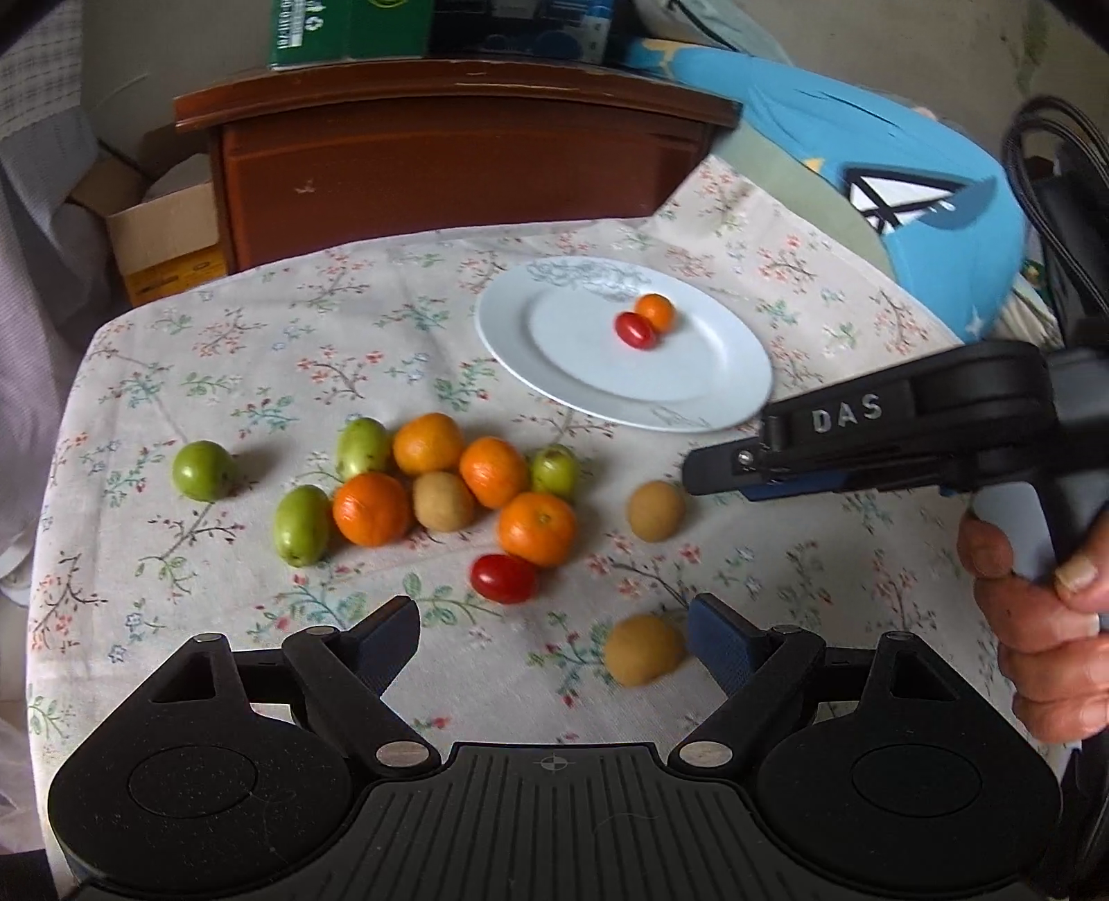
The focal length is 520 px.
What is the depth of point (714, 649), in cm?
11.9
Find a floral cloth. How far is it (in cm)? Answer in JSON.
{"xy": [260, 364], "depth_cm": 28.2}
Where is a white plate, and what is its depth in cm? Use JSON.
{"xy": [545, 317], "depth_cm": 34.2}
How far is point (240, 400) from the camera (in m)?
0.26
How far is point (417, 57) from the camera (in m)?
0.26
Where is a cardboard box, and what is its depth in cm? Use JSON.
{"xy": [167, 239], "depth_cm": 36.1}
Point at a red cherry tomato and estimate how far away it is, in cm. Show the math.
Position in the image: (498, 576)
Opposite edges: (470, 571), (535, 587)
Span in the image = √((535 - 470)² + (587 - 571)²) = 67 px
Real span ≈ 2.6 cm
Depth = focal length × real span / span in the image = 520 × 2.6 / 67 = 20.2 cm
